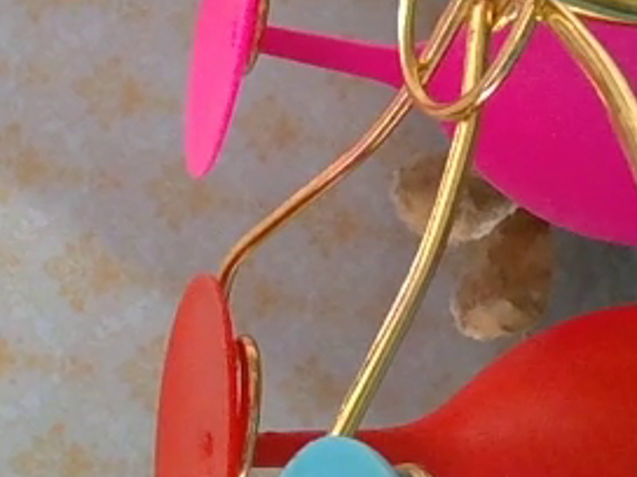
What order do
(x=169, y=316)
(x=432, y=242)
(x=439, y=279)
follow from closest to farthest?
(x=432, y=242) → (x=169, y=316) → (x=439, y=279)

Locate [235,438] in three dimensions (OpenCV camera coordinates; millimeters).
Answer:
(-15, 38, 177)

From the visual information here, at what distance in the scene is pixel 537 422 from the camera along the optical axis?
0.21 metres

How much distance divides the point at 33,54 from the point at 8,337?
0.705 ft

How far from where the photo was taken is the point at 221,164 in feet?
2.54

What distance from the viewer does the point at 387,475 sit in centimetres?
9.9

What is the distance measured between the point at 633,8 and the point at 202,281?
0.344ft

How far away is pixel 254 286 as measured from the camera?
0.77 m

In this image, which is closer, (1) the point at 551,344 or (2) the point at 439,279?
(1) the point at 551,344

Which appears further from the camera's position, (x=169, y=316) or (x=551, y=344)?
(x=169, y=316)

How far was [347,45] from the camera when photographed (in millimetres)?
250

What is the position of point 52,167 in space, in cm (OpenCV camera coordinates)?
(-19.5, -5.3, 73.7)

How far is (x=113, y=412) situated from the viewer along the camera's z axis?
2.359 feet

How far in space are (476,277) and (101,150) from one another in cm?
31.0

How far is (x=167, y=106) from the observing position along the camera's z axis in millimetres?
770

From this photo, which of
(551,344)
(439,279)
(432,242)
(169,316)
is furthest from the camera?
(439,279)

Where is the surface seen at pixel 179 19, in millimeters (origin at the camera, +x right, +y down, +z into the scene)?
(-109, -178, 784)

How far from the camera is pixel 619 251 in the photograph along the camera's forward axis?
0.63 m

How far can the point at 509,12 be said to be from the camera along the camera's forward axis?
14.9 cm

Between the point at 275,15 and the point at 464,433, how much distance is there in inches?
25.57

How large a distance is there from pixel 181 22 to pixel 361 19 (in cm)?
15.8

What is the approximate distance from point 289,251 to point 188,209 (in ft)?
0.29
